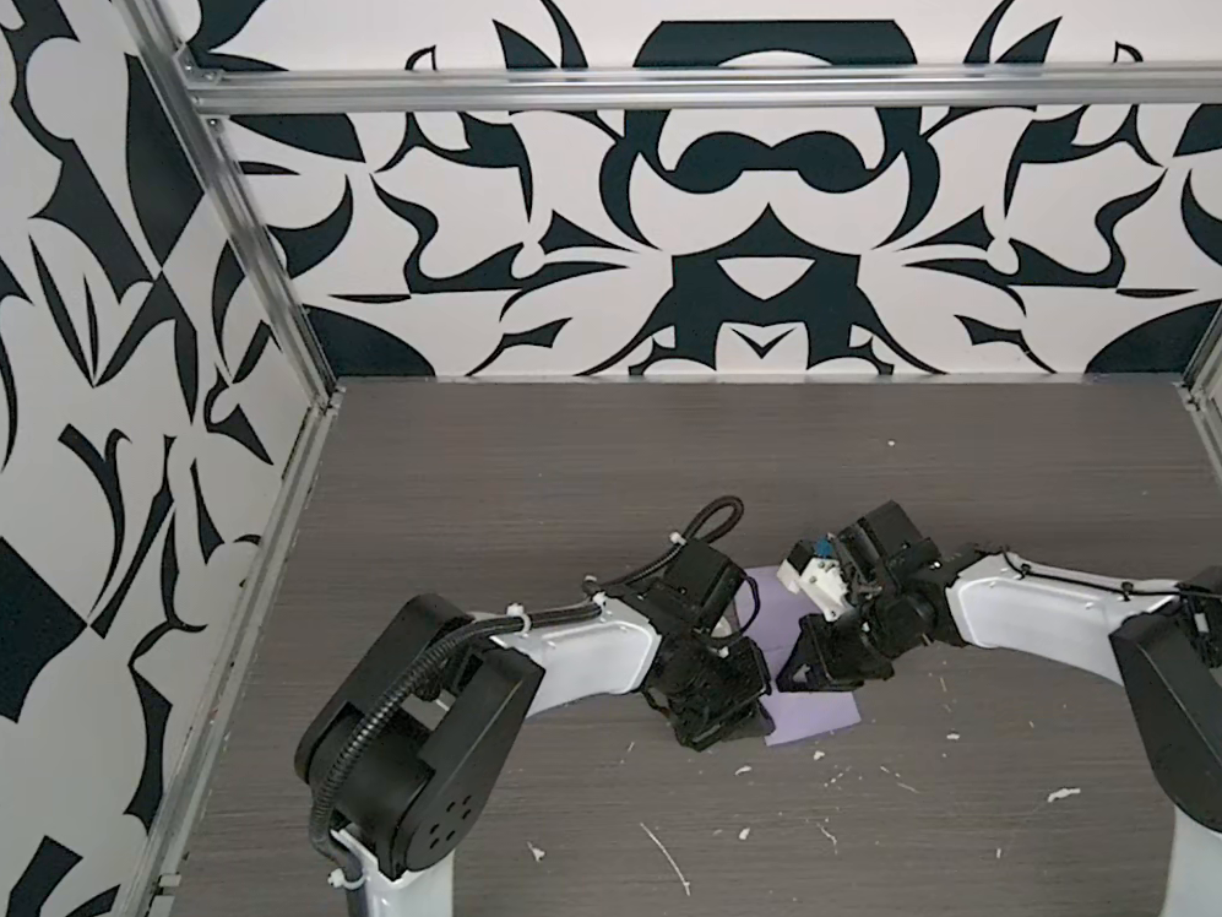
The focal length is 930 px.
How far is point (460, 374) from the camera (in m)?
1.282
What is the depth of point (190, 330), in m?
1.003
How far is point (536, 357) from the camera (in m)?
1.259
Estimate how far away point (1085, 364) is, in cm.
128.5
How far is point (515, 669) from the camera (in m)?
0.513
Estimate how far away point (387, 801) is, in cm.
48.6
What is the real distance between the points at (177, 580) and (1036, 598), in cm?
85.3
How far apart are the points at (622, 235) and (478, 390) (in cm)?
31.5
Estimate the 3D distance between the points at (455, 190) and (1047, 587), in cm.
79.5
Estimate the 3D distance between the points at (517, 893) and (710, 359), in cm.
71.0
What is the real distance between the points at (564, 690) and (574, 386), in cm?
69.9
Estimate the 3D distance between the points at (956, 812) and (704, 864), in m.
0.245
